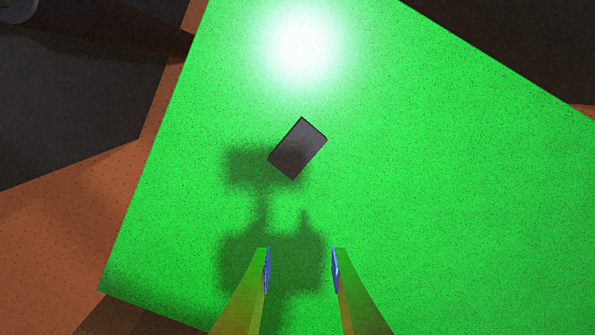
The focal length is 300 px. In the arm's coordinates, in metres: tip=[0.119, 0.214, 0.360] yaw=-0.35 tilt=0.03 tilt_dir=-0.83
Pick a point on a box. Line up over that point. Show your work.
Box: pixel (297, 148)
Spot straight below the gripper: (295, 150)
Error right in the picture: about 0.002 m
Error up in the picture: about 0.003 m
Picture right, in the arm's axes = (cos(yaw), sin(yaw)) = (cos(-0.35), sin(-0.35)) = (0.939, -0.343)
Picture up, in the arm's axes = (-sin(yaw), cos(yaw)) = (0.343, 0.939)
Move = error right * picture right + error up * picture up = 0.002 * (0.939, -0.343) + 0.003 * (0.343, 0.939) = (0.003, 0.002) m
Goal = tip + move = (0.119, 0.214) + (0.003, 0.002) = (0.122, 0.216) m
Distance to move = sqrt(0.003^2 + 0.002^2) = 0.004 m
Lined up before moving (within 0.02 m)? 0.004 < 0.02, so yes
